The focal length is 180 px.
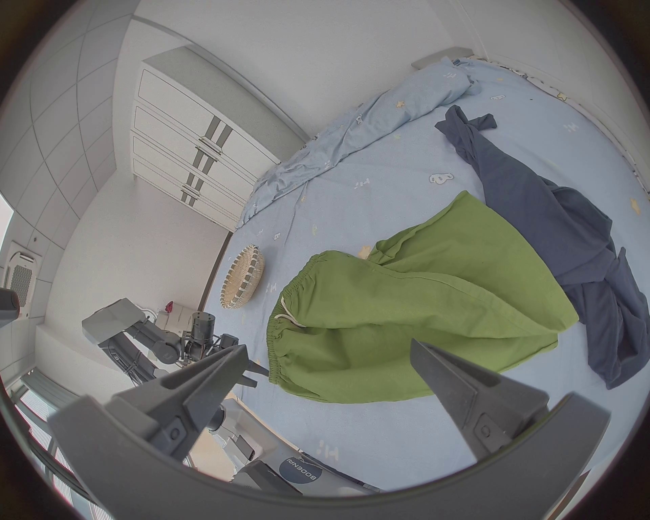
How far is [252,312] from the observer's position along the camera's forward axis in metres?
0.583

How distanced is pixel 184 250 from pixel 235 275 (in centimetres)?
291.2

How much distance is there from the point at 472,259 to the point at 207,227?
389.2cm

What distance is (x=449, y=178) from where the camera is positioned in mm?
299

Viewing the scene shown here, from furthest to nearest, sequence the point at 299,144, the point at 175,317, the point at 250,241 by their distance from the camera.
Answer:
the point at 175,317, the point at 299,144, the point at 250,241

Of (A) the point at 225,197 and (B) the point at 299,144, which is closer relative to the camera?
(B) the point at 299,144

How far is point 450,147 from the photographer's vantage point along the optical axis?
324 millimetres

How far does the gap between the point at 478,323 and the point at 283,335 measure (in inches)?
13.29

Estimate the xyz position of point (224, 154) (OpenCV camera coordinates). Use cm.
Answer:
(-86.0, -91.3, 125.1)

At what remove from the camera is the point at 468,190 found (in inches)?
10.34

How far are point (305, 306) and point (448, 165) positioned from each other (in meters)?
0.443

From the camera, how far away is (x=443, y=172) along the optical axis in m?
0.314

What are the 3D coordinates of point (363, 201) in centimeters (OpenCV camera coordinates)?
(10.5, -15.8, 44.7)

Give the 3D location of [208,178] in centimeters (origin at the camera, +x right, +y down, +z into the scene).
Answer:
(-119.3, -84.6, 150.1)

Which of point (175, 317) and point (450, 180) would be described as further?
point (175, 317)

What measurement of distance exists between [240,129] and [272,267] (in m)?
1.171

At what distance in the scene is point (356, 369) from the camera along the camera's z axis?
25.0 cm

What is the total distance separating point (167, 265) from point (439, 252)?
3635 millimetres

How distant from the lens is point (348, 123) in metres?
0.628

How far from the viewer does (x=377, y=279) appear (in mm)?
272

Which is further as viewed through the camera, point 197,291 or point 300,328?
point 197,291

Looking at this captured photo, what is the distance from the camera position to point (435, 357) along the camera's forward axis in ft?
0.211

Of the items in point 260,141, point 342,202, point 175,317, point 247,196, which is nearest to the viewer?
point 342,202
